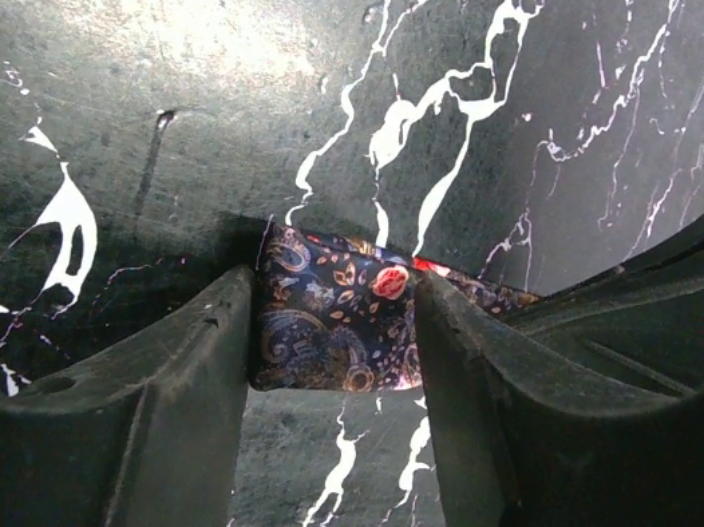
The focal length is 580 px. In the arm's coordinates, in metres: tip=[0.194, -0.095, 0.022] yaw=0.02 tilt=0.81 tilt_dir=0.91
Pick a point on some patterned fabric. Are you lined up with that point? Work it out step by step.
Patterned fabric: at (333, 336)
Where the gripper would land if it went straight down: (332, 280)
Error right in the picture ≈ -0.003 m
Error up in the picture ≈ -0.013 m
Picture right, in the arm's axes = (cos(yaw), sin(yaw)) = (cos(0.02), sin(0.02)) = (1.000, 0.020)
Picture up, in the arm's axes = (-sin(yaw), cos(yaw)) = (-0.020, 1.000)
Move = error right × picture right + error up × picture up = -0.003 × (1.000, 0.020) + (-0.013) × (-0.020, 1.000) = (-0.003, -0.013) m
Target = tip + move = (0.194, -0.095) + (-0.003, -0.013) = (0.191, -0.108) m
Length of the move = √((-0.003)² + (-0.013)²) = 0.013 m
Lined up (within 0.02 m)? 0.013 < 0.02, so yes
